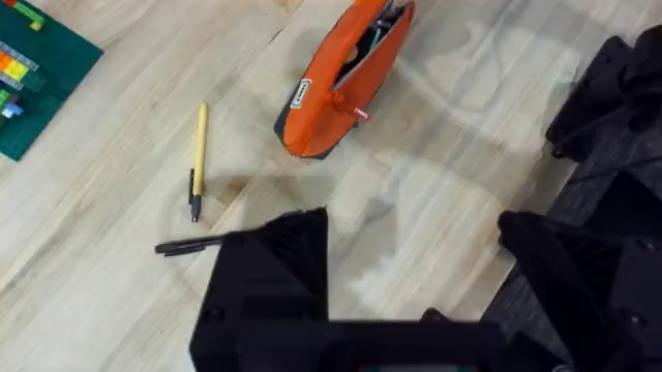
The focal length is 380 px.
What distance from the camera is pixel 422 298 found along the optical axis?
19.74 inches

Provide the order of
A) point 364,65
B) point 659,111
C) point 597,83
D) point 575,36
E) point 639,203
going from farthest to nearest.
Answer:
point 639,203 > point 575,36 > point 597,83 > point 659,111 > point 364,65

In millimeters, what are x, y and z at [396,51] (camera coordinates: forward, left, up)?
(446, -81, 164)

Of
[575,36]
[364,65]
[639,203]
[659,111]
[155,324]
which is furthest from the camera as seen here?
[639,203]

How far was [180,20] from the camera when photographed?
470mm

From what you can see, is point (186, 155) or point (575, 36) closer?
point (186, 155)

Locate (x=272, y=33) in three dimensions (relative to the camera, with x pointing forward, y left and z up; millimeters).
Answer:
(488, 72, 203)

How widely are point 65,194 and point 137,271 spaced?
0.120m

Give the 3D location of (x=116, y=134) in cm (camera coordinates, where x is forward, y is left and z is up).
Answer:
(44.9, 25.2, 6.5)

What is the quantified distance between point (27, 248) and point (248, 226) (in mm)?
246

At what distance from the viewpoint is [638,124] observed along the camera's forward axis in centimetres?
49.8

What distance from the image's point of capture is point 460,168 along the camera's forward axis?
523 millimetres

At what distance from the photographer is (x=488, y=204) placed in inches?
20.73

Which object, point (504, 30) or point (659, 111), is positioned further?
point (504, 30)

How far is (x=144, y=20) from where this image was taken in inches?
18.19

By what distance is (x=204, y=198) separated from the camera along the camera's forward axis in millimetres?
461

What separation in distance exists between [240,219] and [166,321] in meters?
0.147

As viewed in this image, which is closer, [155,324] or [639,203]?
[155,324]

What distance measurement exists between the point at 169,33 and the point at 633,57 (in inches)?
23.28

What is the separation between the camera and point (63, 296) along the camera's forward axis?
428 mm

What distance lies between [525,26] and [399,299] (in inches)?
17.18

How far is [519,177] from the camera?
537mm

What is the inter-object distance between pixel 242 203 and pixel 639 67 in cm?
52.5
